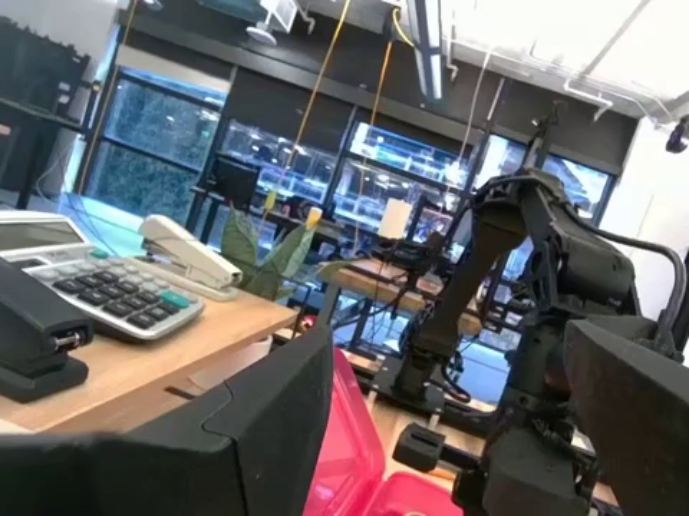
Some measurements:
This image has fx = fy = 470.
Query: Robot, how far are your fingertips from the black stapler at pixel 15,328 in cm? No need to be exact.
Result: 23 cm
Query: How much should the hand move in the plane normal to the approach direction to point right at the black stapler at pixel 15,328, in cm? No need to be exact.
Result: 20 cm to the left / 5 cm down
